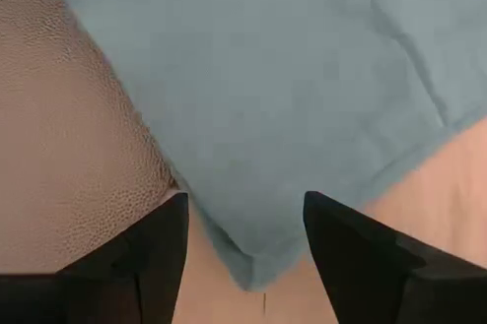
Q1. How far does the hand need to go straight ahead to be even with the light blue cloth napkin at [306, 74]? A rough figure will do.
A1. around 5 centimetres

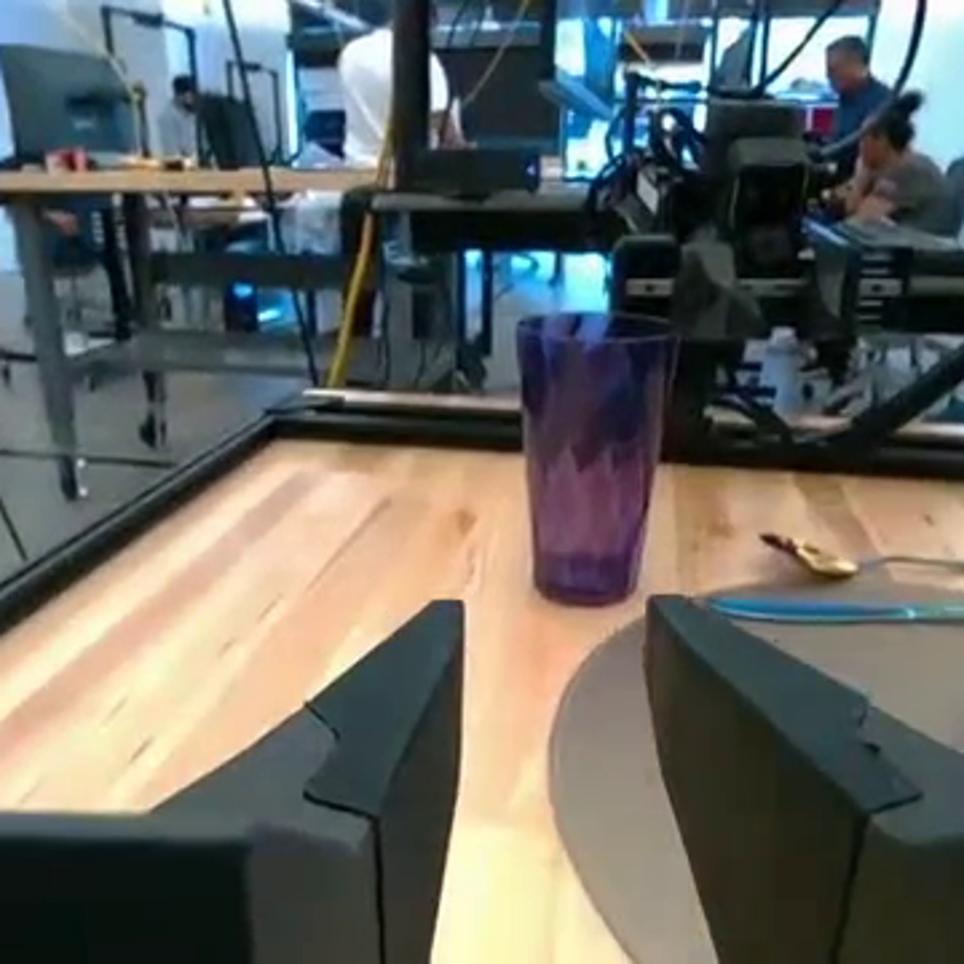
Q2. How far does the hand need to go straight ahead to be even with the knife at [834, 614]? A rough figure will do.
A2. around 35 centimetres

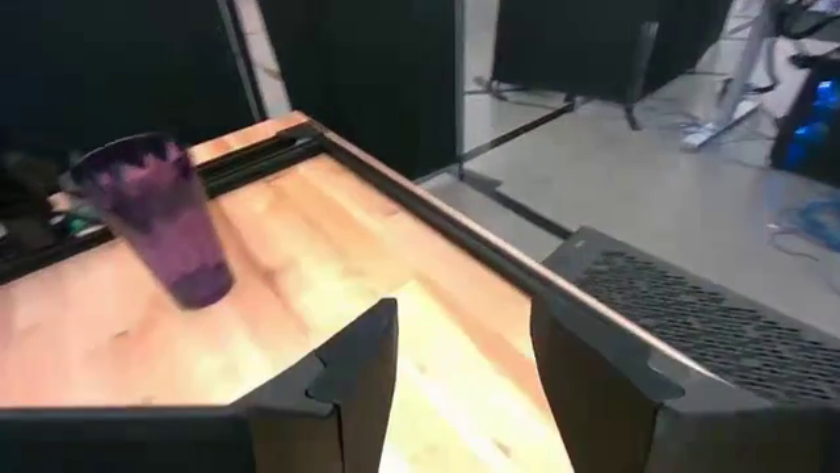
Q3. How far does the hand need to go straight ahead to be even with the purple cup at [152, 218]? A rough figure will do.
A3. around 24 centimetres

